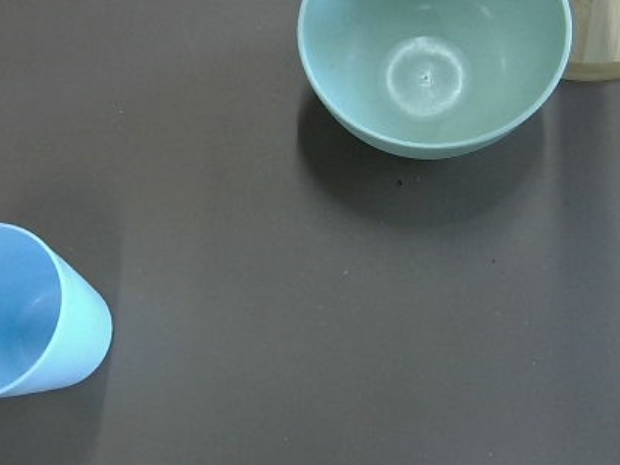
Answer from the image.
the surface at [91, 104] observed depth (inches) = 16.3
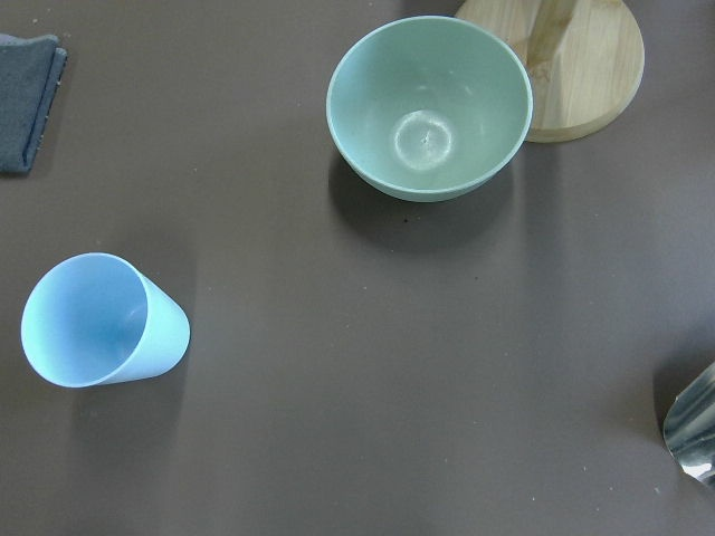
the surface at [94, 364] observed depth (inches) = 13.1
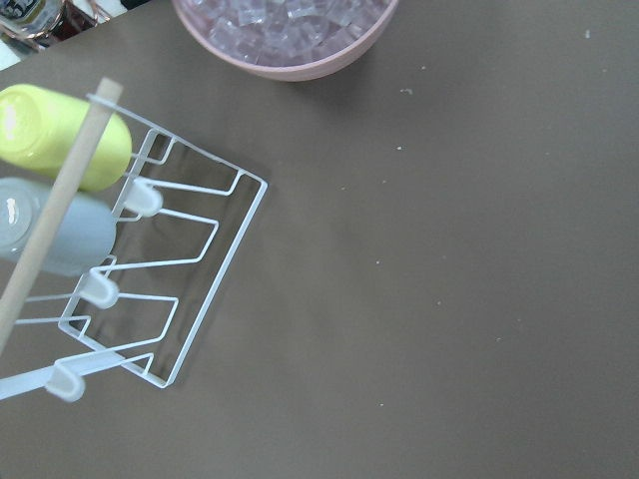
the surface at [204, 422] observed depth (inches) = 17.8
